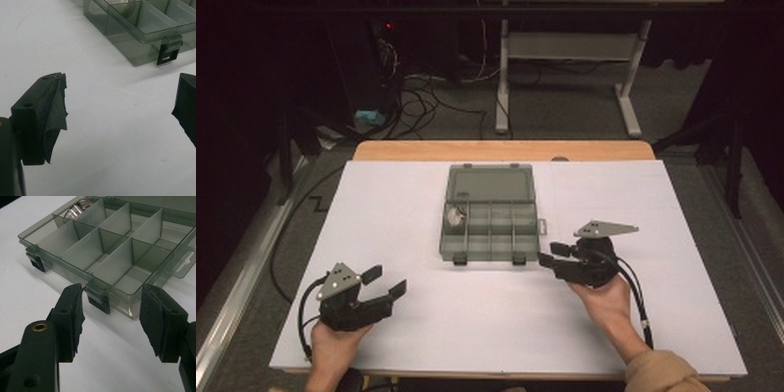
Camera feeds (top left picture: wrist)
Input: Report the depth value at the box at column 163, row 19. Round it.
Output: That's 21 cm.
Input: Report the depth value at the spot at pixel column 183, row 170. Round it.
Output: That's 14 cm.
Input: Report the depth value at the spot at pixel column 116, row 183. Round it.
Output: That's 13 cm.
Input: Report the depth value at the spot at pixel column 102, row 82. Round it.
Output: That's 19 cm.
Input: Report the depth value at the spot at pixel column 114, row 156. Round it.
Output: That's 14 cm.
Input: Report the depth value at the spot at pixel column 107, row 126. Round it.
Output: That's 16 cm.
